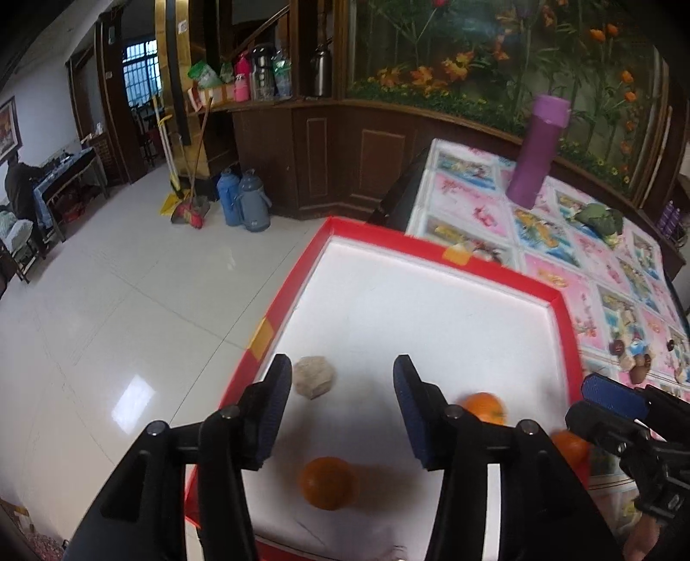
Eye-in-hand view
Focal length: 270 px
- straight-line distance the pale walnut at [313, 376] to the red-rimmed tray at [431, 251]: 15.8 centimeters
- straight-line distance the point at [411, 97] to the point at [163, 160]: 331.0 centimeters
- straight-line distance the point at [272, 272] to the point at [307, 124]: 80.3 centimeters
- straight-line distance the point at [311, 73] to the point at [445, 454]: 163.2 centimeters
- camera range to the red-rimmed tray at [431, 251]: 23.8 centimeters
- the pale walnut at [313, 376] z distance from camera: 15.4 centimeters
